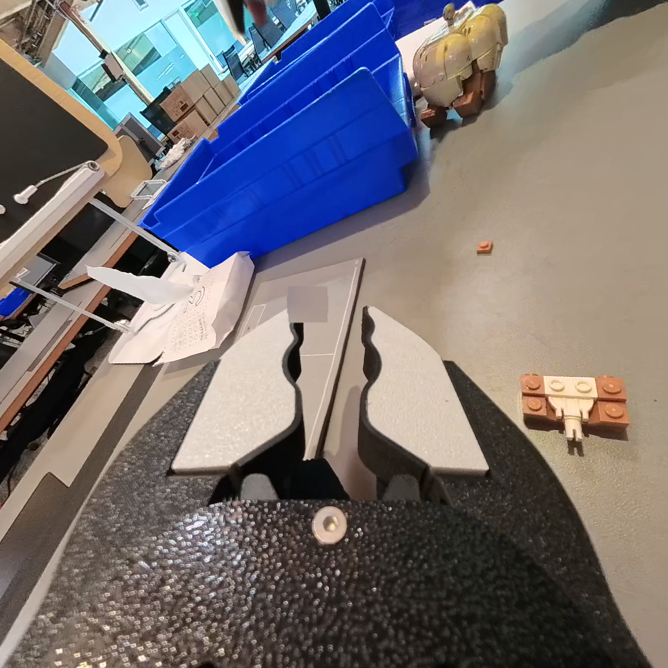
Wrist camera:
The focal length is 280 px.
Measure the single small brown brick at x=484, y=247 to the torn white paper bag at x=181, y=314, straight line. 30.9 cm
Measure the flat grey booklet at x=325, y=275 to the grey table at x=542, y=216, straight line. 16.3 cm
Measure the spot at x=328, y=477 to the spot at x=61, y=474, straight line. 35.4 cm
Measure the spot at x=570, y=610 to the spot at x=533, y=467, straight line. 2.6 cm
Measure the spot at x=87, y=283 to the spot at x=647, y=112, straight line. 210.3 cm
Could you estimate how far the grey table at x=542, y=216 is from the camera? 17.7 cm
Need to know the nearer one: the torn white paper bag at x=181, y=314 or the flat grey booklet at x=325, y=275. The flat grey booklet
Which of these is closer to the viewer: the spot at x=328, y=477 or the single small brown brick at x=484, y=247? The spot at x=328, y=477
